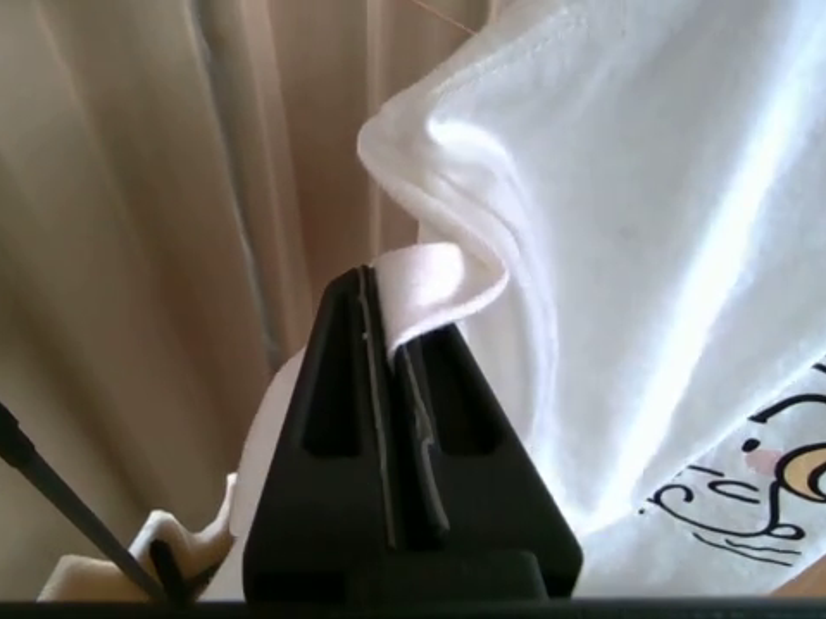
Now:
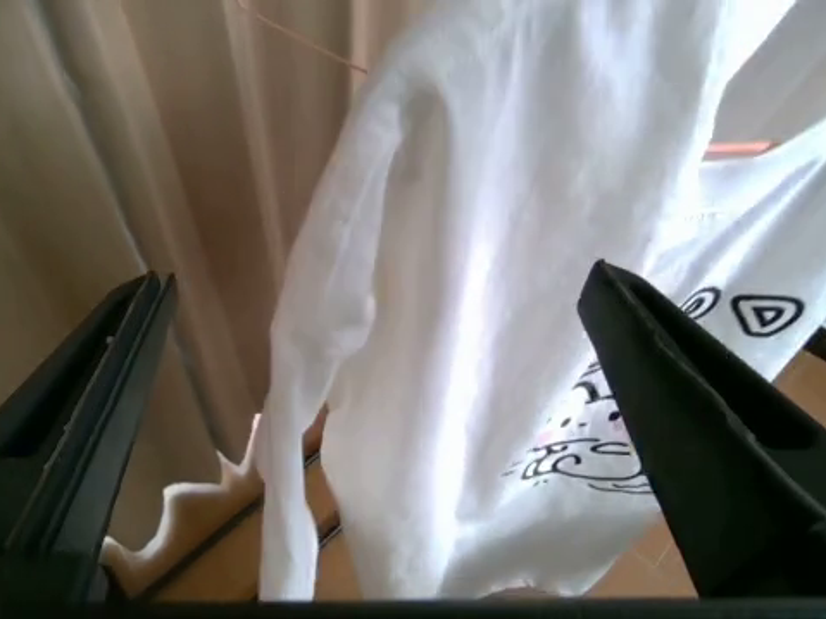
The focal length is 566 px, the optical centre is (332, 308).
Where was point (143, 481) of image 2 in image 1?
[211, 462]
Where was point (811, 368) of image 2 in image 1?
out of view
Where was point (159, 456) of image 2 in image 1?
[229, 438]
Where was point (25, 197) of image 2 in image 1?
[142, 154]
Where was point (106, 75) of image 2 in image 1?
[240, 31]
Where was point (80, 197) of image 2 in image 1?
[195, 159]
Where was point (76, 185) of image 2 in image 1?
[194, 146]
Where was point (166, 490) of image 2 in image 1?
[229, 474]
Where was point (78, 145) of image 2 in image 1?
[202, 104]
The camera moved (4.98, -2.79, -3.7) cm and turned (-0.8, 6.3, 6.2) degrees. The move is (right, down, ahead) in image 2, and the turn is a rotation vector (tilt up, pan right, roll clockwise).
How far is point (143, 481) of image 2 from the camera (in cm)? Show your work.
Match in image 1: (211, 462)
Lens distortion: small
Corrected for the turn = (211, 462) rotated by (0.8, -6.3, -6.2) degrees = (162, 474)
Shift in x = 162 - 143 = 19 px
Pixels from centre = 162 - 332 = -170 px
Depth = (focal length × move right - pixels from centre × move ahead) / shift = (566 × 4.98 - (-170) × (-3.7)) / 19 = (2818.68 - 629) / 19 = 2189.68 / 19 = 115.2 cm
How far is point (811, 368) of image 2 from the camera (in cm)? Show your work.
Match in image 1: out of view, so can't triangulate
Depth by eye ≈ 143.0 cm
